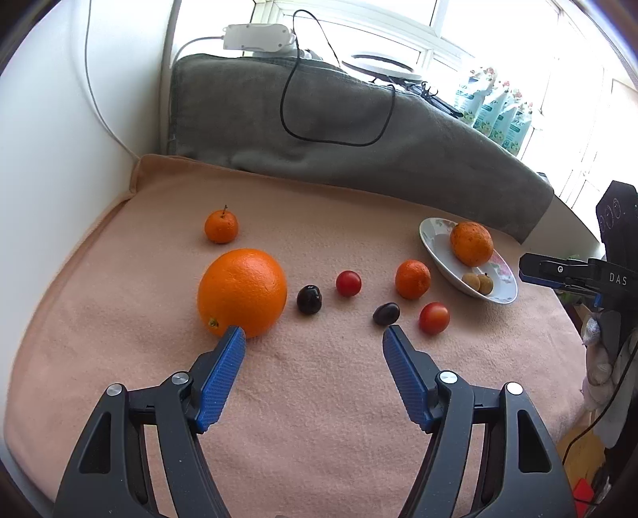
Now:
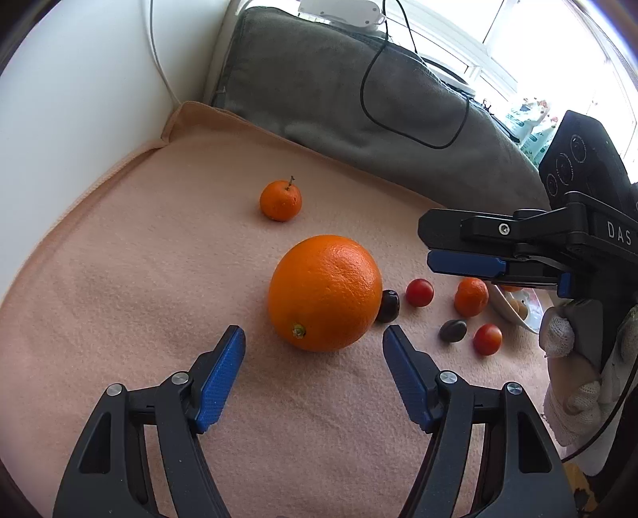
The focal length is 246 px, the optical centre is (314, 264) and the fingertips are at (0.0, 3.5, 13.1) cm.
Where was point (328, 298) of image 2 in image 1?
[223, 296]
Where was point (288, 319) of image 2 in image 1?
[205, 316]
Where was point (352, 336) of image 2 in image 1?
[255, 325]
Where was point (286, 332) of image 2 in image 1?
[208, 326]
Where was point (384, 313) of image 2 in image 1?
[310, 305]
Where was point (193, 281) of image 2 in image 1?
[154, 299]
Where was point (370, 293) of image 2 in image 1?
[259, 288]
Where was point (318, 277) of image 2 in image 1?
[216, 282]
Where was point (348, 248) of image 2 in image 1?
[243, 257]
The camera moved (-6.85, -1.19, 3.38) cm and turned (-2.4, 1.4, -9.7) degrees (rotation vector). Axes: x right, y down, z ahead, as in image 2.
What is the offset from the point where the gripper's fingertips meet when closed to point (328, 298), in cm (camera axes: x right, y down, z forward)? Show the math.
Same point in image 1: (223, 296)
Lens distortion: small
Without the rotation = (223, 296) rotated by (2.4, -1.4, 9.7) degrees = (213, 270)
Disparity in x = 213 - 328 = -115 px
Pixels from centre = 213 - 314 = -101 px
Depth = (focal length × move right - pixels from centre × move ahead) / disparity = (246 × (-6.85) - (-101) × 3.38) / (-115) = (-1685.1 - (-341.38)) / (-115) = -1343.72 / (-115) = 11.7 cm
Right of the camera = (x - centre x) × depth / focal length = (328 - 314) × 11.7 / 246 = 0.7 cm
Down from the camera = (y - centre y) × depth / focal length = (298 - 264) × 11.7 / 246 = 1.6 cm
Offset = (right, down, depth) - fingertips = (0.7, 1.6, 11.7) - (0.0, 3.5, 13.1) = (0.7, -1.9, -1.4) cm
Between the fingers? no
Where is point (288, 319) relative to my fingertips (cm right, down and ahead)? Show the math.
Same point in image 1: (205, 316)
Lens distortion: too large to triangulate
Estimated depth ≈ 11.6 cm
Right of the camera = (x - centre x) × depth / focal length = (288 - 314) × 11.6 / 246 = -1.2 cm
Down from the camera = (y - centre y) × depth / focal length = (319 - 264) × 11.6 / 246 = 2.6 cm
Offset = (right, down, depth) - fingertips = (-1.2, 2.6, 11.6) - (0.0, 3.5, 13.1) = (-1.2, -0.9, -1.5) cm
Between the fingers? maybe
